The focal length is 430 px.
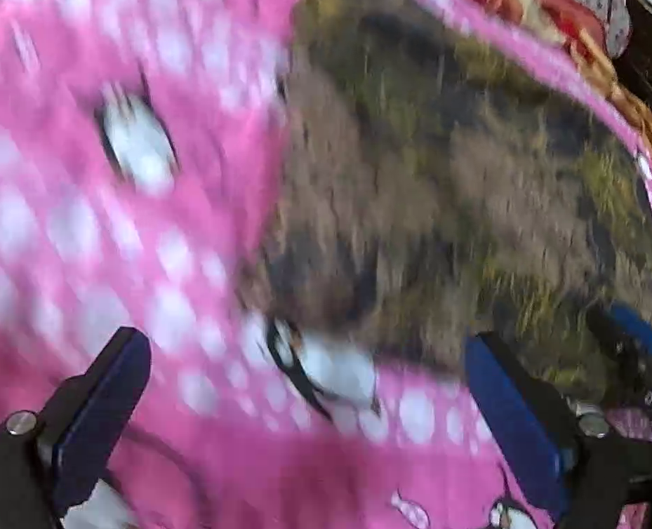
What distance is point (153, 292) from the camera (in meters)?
0.14

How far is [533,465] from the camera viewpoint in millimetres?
72

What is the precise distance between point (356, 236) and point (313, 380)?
0.07 m

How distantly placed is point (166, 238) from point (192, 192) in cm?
2.4

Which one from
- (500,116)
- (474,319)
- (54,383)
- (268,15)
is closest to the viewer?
(54,383)

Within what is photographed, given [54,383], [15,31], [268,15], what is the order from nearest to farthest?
[54,383] → [15,31] → [268,15]

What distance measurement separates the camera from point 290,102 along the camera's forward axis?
0.19 metres

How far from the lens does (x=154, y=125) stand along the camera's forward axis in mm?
160

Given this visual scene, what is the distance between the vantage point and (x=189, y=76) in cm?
18.0

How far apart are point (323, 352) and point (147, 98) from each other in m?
0.13

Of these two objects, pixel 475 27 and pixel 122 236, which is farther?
pixel 475 27

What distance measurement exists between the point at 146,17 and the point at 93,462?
19.4cm

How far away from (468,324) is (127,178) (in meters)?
0.16

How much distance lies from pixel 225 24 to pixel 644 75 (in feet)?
4.76

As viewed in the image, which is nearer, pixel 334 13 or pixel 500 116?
pixel 334 13

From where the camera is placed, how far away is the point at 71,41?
0.14 meters

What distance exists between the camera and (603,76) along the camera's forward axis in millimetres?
507

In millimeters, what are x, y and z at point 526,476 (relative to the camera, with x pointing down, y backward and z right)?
(44, -74, 41)

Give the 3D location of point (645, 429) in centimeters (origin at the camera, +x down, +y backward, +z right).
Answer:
(12.8, -23.6, 23.4)

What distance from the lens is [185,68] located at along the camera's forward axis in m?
0.18

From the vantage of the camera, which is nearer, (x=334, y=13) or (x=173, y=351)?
(x=173, y=351)

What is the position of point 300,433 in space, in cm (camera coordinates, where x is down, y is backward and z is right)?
(5.9, -14.3, -0.8)

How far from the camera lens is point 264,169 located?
186 millimetres
